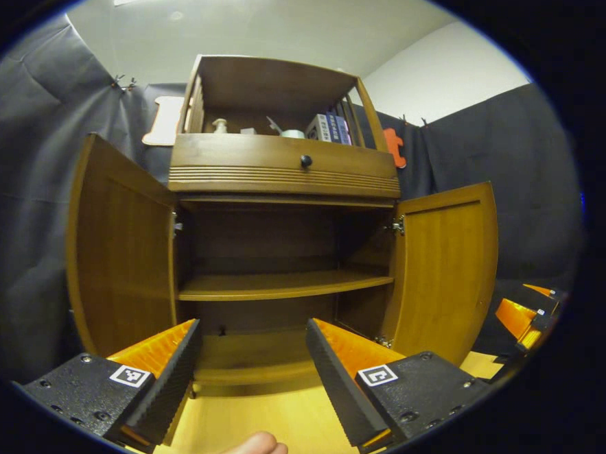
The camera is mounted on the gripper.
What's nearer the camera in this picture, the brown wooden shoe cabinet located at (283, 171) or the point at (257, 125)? brown wooden shoe cabinet located at (283, 171)
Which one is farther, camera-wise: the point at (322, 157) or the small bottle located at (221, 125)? small bottle located at (221, 125)
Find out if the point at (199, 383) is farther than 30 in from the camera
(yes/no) No
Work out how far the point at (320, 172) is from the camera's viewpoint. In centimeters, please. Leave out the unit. 46.0
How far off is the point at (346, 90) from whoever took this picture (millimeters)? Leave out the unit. 701
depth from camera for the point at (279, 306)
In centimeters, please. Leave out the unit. 76.6
